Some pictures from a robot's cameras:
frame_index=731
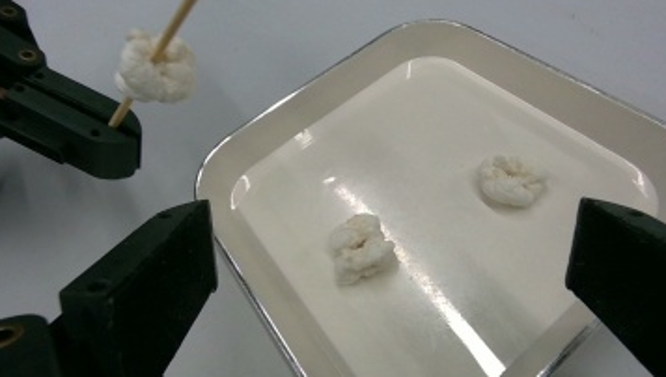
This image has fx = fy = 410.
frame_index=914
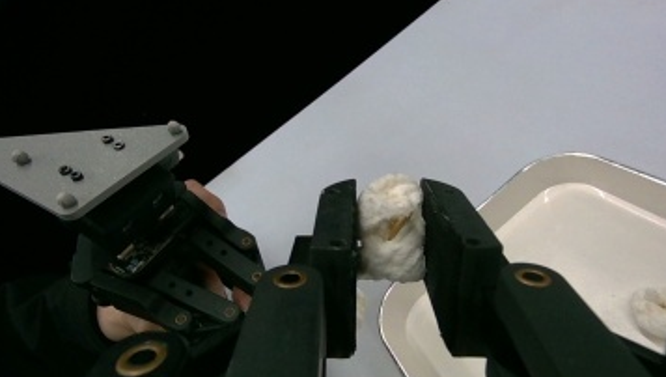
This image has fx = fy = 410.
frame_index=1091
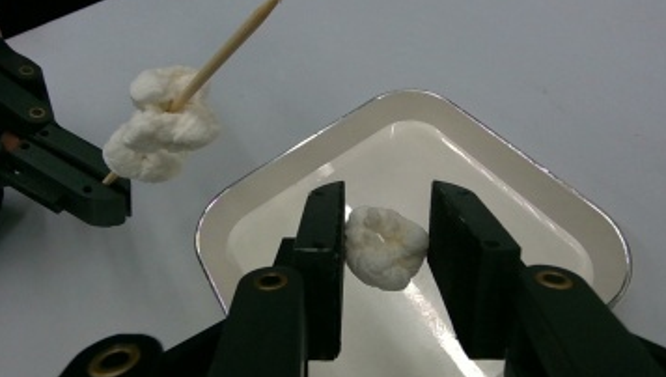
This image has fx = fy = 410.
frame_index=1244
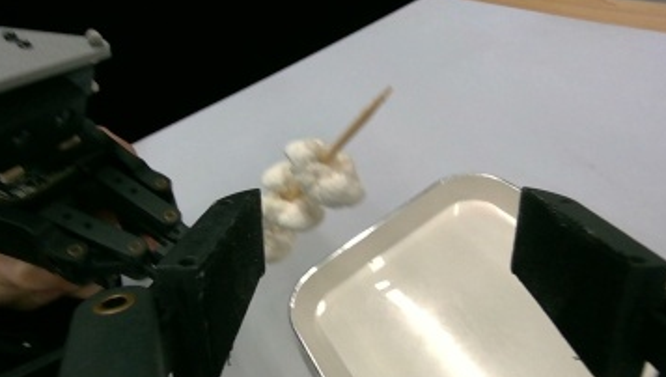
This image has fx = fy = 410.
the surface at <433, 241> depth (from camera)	24.0 cm
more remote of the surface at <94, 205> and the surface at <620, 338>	The surface at <94, 205>
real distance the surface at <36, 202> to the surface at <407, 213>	18.3 cm
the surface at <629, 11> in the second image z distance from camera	30.2 cm
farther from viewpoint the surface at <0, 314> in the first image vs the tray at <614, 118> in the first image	The surface at <0, 314> in the first image
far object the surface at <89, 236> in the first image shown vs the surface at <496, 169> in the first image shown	The surface at <89, 236> in the first image shown
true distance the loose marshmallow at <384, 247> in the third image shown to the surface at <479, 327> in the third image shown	2.4 cm
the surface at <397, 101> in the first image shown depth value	19.7 cm
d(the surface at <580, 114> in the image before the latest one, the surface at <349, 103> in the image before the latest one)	12.9 cm
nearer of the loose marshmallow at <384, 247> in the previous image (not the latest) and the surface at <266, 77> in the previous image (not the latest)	The loose marshmallow at <384, 247> in the previous image (not the latest)
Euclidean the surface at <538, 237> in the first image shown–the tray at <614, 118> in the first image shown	5.7 cm
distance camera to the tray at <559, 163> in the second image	22.5 cm
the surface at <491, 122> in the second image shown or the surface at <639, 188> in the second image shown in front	The surface at <639, 188> in the second image shown
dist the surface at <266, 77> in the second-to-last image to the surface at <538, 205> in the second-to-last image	19.4 cm
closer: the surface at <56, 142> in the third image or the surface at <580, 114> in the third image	The surface at <56, 142> in the third image
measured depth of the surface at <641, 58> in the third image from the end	26.4 cm
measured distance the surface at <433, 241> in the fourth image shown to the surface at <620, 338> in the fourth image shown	17.5 cm
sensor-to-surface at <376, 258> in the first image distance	14.2 cm
